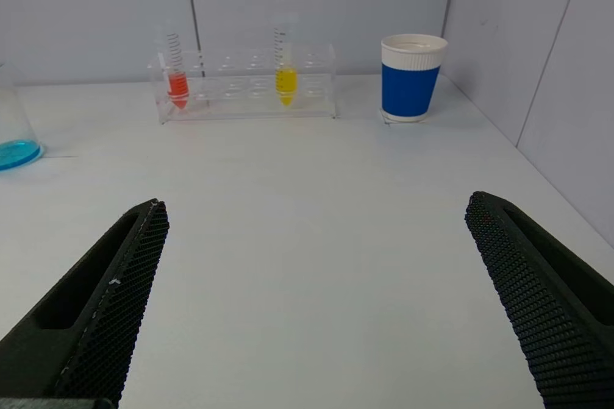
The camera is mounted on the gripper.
<question>will need to grip the blue cup, how wide is it
Report lengths in centimetres.</question>
<answer>6.3 cm</answer>
<question>What is the longest measurement of the blue cup? Report lengths in centimetres.</question>
<answer>10.9 cm</answer>
<question>the depth at the blue cup? Report lengths in centimetres.</question>
<answer>44.9 cm</answer>
